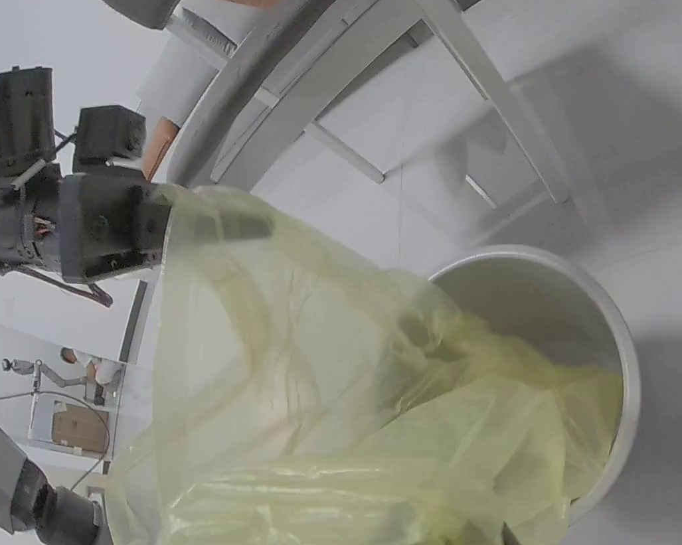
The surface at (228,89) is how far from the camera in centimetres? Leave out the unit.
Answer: 32.5
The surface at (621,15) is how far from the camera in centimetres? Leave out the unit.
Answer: 47.9
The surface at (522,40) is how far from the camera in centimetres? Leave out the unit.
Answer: 68.0
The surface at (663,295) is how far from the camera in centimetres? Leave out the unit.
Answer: 29.8
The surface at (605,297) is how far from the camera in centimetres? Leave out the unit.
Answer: 17.4
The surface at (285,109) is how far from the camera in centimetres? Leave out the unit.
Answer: 35.5
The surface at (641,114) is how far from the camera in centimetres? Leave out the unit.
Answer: 39.1
